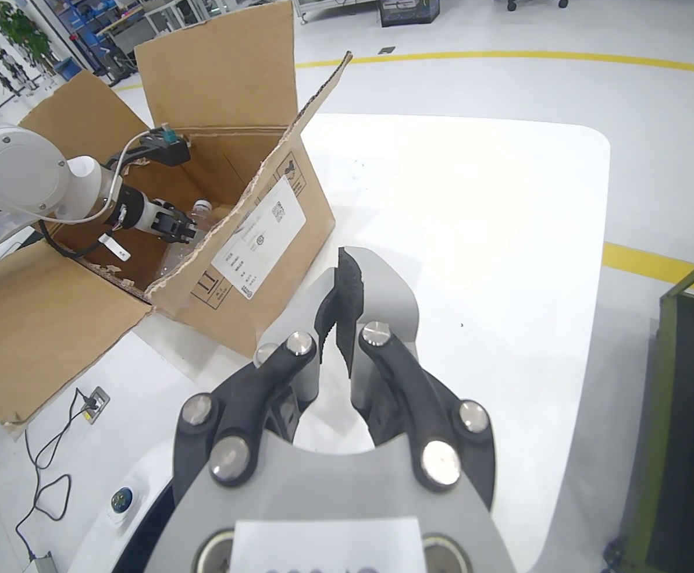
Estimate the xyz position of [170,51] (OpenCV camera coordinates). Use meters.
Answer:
(-0.227, -0.300, 0.317)

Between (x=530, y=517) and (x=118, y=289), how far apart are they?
15.71 inches

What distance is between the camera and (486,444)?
0.066 metres

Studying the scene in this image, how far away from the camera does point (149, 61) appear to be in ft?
1.107

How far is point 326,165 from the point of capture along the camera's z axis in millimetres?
516

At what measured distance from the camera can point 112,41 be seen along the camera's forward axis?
347.2cm

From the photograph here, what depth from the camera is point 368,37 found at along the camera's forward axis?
88.15 inches

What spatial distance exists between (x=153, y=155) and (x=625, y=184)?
1.529 metres

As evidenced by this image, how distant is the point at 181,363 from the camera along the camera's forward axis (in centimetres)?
38.4

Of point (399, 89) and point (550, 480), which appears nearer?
point (550, 480)

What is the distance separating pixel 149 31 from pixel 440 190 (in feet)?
18.920

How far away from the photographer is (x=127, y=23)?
11.233 feet

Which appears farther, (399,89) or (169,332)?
(399,89)

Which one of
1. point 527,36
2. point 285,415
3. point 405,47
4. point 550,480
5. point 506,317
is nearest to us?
point 285,415

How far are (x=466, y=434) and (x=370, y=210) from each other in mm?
396

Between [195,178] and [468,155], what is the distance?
0.459 meters

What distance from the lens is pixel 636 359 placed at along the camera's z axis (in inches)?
29.24

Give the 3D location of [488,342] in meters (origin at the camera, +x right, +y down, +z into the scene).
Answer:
(0.150, 0.060, 0.299)

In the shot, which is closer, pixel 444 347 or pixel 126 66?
pixel 444 347

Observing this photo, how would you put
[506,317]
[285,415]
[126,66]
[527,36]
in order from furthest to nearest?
[126,66], [527,36], [506,317], [285,415]

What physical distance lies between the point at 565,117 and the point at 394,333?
1787mm

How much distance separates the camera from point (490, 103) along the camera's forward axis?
4.722ft

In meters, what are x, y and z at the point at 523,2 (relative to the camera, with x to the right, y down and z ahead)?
(1.449, -2.314, 1.950)
